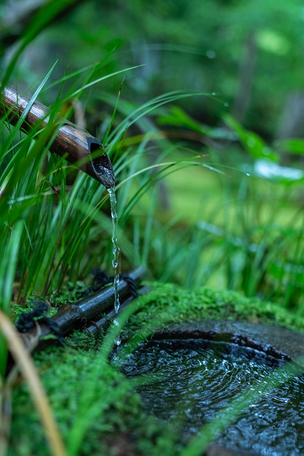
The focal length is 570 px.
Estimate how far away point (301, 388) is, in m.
1.060
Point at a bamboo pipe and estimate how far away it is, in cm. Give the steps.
Position in the image: (90, 310)
Opposite edges: (34, 349), (147, 273)
Apparent span = √((147 − 34)² + (349 − 273)²) = 136 px
Real span ≈ 24.8 cm
Distance from the camera = focal length × real span / apparent span = 570 × 24.8 / 136 = 103.9 cm
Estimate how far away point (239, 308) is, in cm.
132.6
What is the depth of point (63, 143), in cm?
95.0
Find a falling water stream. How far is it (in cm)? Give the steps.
Position in the image: (114, 225)
Opposite edges: (102, 146), (119, 343)
Apparent span = √((119 − 102)² + (343 − 146)²) = 198 px
Real span ≈ 37.7 cm
Distance from the camera = focal length × real span / apparent span = 570 × 37.7 / 198 = 108.5 cm
